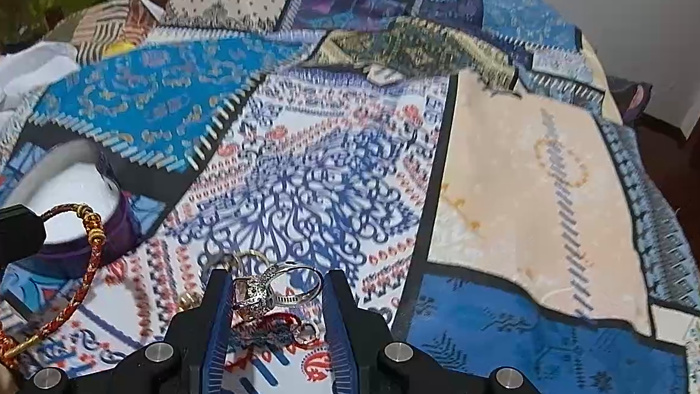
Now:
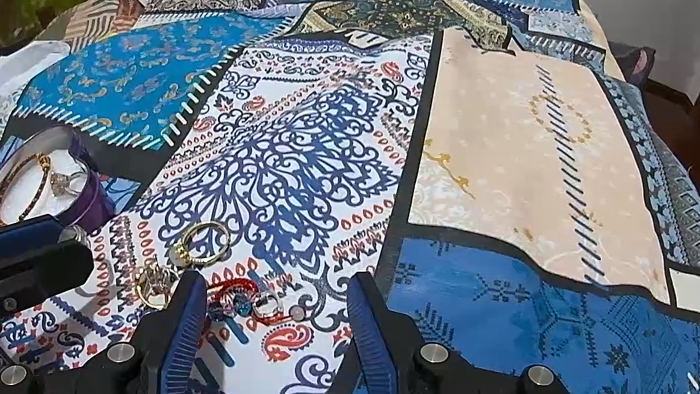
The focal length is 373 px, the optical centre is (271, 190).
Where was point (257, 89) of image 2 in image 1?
[279, 119]
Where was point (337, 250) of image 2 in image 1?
[366, 283]
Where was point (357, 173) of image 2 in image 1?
[382, 213]
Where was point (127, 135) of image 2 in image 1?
[150, 154]
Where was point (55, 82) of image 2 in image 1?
[75, 92]
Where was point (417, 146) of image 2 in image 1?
[435, 189]
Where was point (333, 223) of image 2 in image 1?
[362, 259]
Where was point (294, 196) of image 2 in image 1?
[327, 232]
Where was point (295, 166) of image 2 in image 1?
[327, 204]
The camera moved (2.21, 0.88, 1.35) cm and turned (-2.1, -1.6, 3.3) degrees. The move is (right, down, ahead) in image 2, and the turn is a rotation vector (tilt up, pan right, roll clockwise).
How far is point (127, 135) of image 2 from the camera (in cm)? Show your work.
In image 1: (150, 154)
Lens distortion: too large to triangulate
Estimated depth: about 27.0 cm
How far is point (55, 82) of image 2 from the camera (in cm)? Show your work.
In image 1: (75, 92)
Lens distortion: too large to triangulate
Estimated depth: about 31.1 cm
